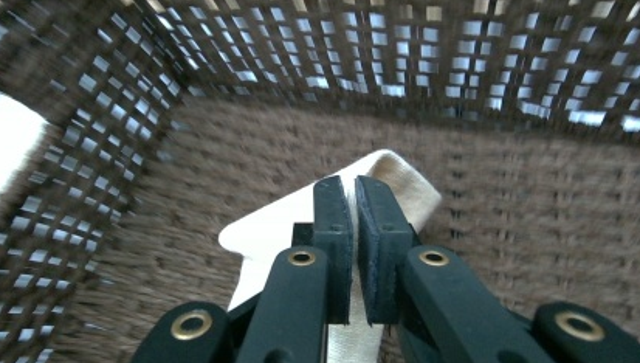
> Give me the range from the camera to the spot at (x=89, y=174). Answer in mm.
about 169mm
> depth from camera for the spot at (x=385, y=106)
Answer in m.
about 0.208m
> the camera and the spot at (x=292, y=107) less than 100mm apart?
no
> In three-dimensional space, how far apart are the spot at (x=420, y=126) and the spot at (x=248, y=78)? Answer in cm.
about 11.8cm
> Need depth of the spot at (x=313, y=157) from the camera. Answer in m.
about 0.199m
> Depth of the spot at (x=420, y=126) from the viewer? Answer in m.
about 0.198m
